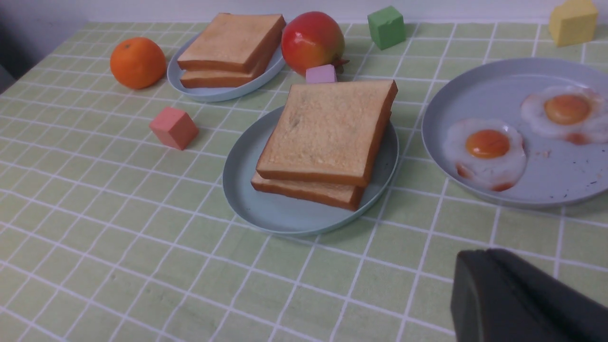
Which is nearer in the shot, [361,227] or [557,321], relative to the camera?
[557,321]

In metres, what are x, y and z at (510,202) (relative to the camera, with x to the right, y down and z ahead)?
(0.163, 0.020, 0.357)

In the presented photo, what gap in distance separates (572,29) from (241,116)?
0.387 meters

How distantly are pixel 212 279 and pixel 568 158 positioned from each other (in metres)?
0.338

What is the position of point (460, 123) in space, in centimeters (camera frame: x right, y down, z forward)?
(14.8, -5.5, 43.3)

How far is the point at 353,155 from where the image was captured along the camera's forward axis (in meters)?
0.385

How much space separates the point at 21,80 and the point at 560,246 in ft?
2.896

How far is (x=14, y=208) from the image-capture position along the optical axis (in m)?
0.543

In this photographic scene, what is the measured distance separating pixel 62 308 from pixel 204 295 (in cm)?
15.1

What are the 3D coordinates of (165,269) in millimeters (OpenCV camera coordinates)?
(-144, 88, 421)

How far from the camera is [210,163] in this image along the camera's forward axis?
1.657ft

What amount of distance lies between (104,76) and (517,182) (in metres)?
0.642

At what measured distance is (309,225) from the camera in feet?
1.338

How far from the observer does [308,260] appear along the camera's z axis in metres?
0.386

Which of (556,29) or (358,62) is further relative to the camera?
(358,62)

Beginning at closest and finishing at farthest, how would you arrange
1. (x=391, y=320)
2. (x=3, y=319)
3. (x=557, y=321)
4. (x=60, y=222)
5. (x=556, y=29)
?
(x=557, y=321)
(x=391, y=320)
(x=3, y=319)
(x=556, y=29)
(x=60, y=222)

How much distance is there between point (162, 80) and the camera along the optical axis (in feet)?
2.150

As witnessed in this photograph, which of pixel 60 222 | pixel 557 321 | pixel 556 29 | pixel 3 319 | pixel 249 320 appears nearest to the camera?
pixel 557 321

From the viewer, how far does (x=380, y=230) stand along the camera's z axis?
386 mm

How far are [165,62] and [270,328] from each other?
45.6 centimetres

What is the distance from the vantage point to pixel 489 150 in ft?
1.307

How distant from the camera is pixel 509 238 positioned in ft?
1.148

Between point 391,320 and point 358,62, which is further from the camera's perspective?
point 358,62
